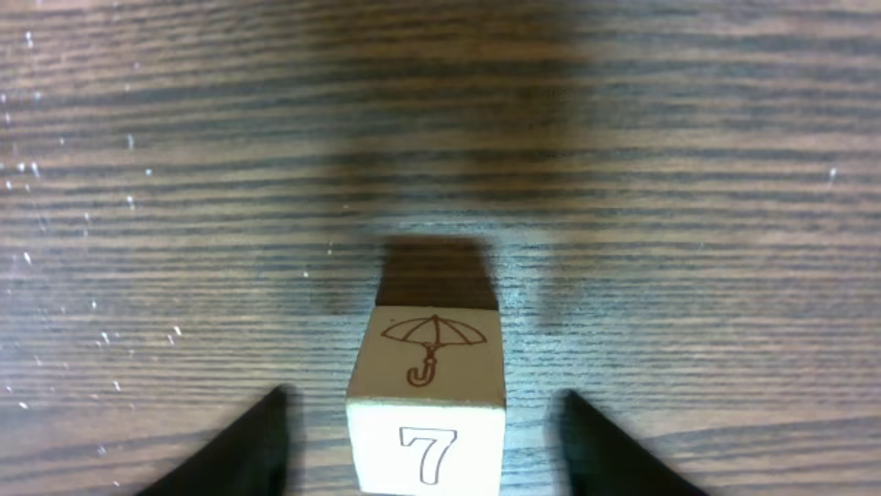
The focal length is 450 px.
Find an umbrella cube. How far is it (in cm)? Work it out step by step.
Pixel: (427, 386)
Edge pixels: (347, 399), (504, 402)
Span in the image = √((504 − 347)² + (402 − 399)²) = 157 px
Actual span ≈ 2.9 cm
Distance = focal length × actual span / span in the image = 450 × 2.9 / 157 = 8.3 cm
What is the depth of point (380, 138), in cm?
9.0
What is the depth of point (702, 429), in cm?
12.2
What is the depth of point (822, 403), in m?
0.115
